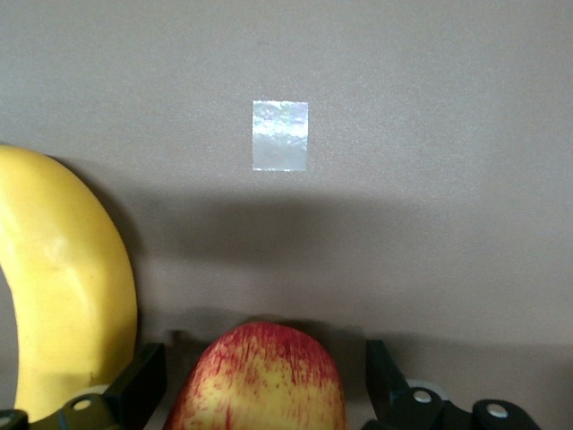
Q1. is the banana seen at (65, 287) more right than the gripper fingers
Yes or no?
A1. No

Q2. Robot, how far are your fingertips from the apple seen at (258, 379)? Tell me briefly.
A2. The Euclidean distance from the gripper fingertips to the apple seen at (258, 379) is 52 millimetres.

